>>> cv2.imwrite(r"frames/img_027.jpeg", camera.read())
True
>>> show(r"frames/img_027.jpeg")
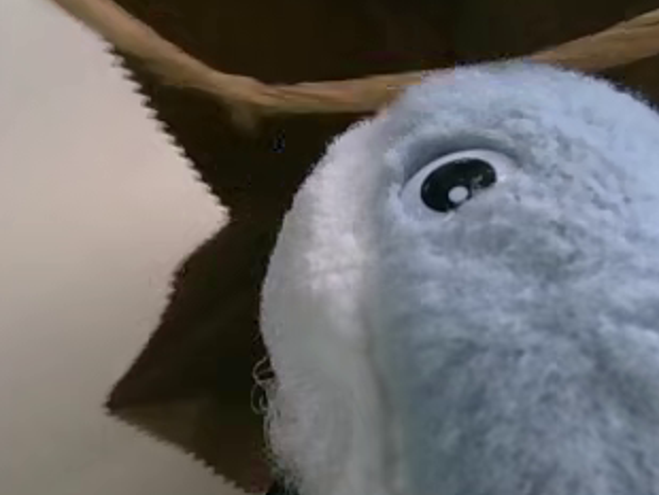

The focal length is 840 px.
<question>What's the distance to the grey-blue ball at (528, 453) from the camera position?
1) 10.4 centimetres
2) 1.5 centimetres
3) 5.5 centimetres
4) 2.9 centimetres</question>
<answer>3) 5.5 centimetres</answer>
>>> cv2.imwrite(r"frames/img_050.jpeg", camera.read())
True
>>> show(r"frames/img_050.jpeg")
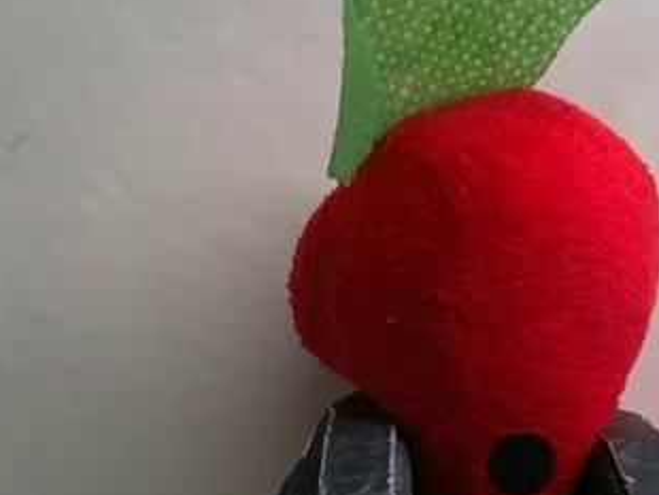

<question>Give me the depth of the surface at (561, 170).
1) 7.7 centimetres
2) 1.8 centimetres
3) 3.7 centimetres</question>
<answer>1) 7.7 centimetres</answer>
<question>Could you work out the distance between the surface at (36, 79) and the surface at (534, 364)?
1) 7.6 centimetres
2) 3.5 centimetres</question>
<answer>1) 7.6 centimetres</answer>
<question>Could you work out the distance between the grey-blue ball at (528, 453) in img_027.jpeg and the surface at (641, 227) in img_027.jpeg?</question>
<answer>2.0 centimetres</answer>
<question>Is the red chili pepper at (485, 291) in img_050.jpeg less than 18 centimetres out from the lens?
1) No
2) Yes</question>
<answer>2) Yes</answer>
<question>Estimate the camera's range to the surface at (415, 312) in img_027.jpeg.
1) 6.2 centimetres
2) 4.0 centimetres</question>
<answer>1) 6.2 centimetres</answer>
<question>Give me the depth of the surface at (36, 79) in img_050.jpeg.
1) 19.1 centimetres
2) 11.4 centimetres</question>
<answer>2) 11.4 centimetres</answer>
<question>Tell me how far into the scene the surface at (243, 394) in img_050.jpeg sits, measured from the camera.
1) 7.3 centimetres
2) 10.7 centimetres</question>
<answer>2) 10.7 centimetres</answer>
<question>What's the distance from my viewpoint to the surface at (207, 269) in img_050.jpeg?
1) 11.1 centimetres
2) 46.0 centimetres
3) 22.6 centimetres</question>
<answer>1) 11.1 centimetres</answer>
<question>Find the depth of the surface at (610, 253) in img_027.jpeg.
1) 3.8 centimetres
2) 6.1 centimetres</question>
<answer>2) 6.1 centimetres</answer>
